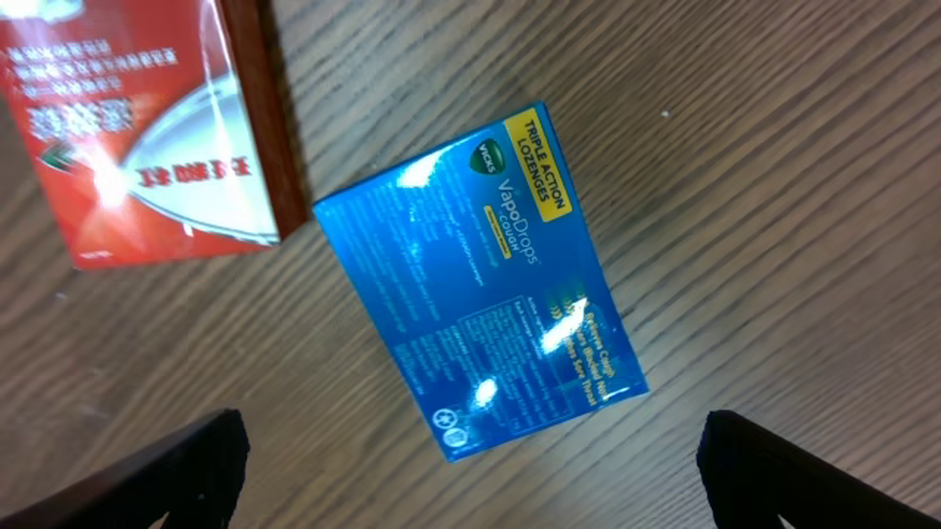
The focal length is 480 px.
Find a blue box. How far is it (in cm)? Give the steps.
Pixel: (478, 279)
Endpoints: (375, 327), (594, 246)
Apparent size = sqrt((594 - 375)^2 + (327 - 246)^2) = 233 px
True size ≈ 8.0 cm
Depth = focal length * true size / apparent size = 480 * 8.0 / 233 = 16.5 cm
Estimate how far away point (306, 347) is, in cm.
20.0
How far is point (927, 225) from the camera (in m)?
0.184
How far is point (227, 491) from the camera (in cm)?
8.9
